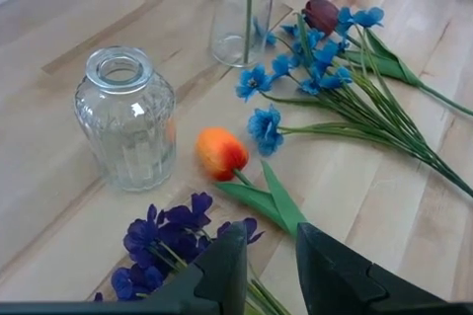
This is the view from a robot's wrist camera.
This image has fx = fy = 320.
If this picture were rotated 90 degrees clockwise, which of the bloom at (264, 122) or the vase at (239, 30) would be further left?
The bloom

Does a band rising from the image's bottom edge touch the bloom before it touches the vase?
Yes

